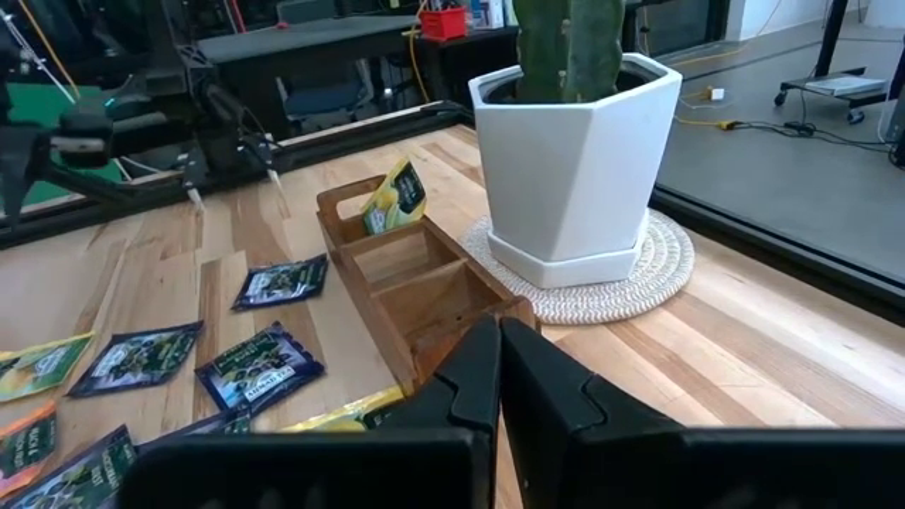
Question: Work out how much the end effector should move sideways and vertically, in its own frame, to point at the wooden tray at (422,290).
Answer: Left: 1.5 inches / down: 2.8 inches

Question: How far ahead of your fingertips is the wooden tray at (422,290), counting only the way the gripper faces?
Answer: 7.2 inches

